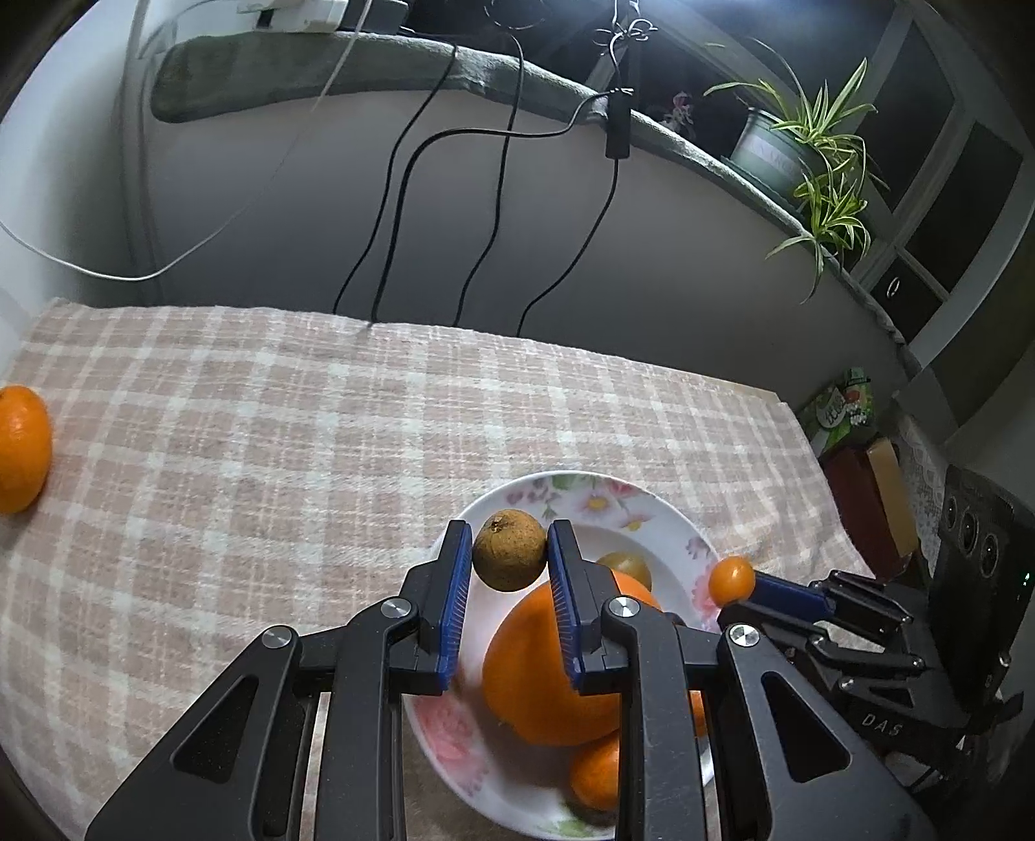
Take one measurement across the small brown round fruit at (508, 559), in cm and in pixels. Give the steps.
Actual size ≈ 2.7 cm
Edge pixels: (507, 593), (511, 509)
Apparent size = √((511 − 507)² + (593 − 509)²) = 84 px
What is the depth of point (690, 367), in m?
0.563
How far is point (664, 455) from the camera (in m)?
0.283
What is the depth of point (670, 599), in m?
0.192
